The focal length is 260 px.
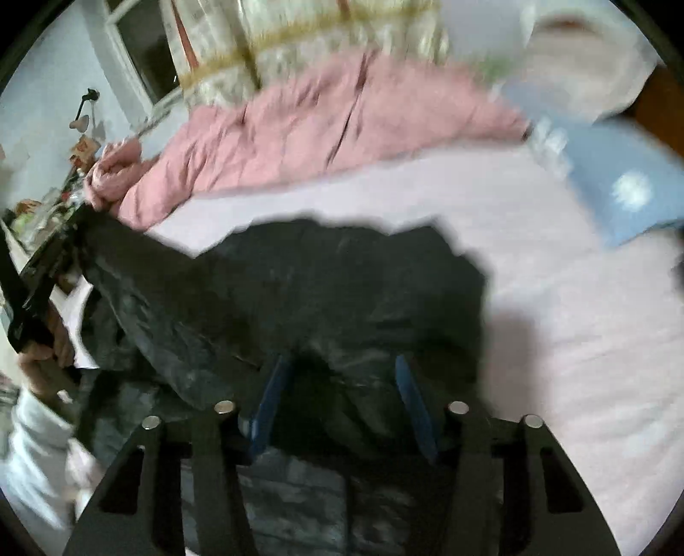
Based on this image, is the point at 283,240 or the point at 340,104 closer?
the point at 283,240

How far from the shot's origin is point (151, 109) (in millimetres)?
1065

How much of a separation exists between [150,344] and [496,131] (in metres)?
0.592

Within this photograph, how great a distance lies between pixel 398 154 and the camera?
0.434 metres

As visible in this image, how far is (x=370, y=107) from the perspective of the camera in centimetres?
44.4

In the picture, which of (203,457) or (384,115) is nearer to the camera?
(203,457)

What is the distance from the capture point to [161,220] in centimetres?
63.3

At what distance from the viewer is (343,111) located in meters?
0.479

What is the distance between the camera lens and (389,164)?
17.30 inches

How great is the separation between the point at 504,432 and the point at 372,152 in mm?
476

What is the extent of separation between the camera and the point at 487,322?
22.5cm

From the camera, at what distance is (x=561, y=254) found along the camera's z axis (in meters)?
0.237

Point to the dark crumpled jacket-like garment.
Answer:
(299,291)

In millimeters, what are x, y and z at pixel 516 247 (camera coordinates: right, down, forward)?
(212, -49, 263)

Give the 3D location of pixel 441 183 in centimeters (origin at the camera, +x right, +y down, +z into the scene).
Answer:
(16.0, -16.6, 37.3)

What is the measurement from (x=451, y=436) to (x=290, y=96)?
0.754 m

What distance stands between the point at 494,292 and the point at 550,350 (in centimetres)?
8.7

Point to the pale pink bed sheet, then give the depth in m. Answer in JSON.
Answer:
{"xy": [535, 257], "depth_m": 0.247}

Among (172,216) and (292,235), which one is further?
(172,216)
